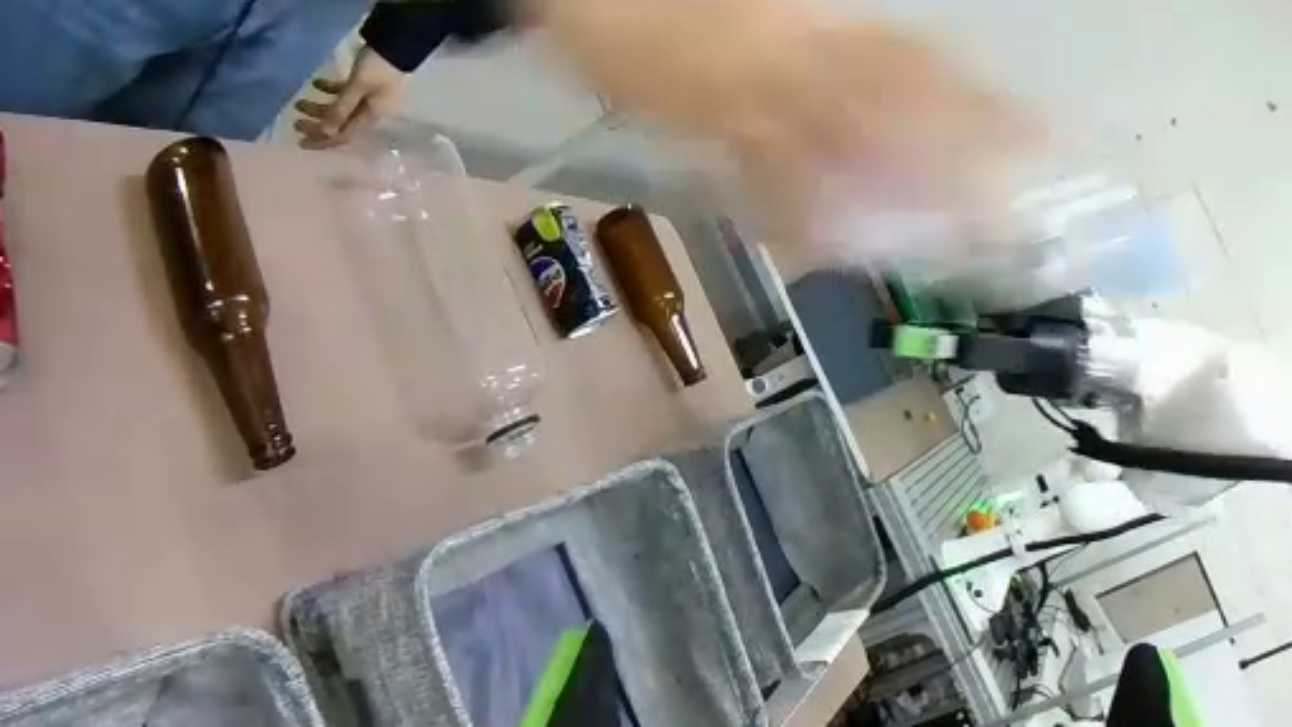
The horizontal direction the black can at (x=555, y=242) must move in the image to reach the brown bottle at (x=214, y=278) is left.
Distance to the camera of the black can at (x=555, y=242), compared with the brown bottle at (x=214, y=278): farther.
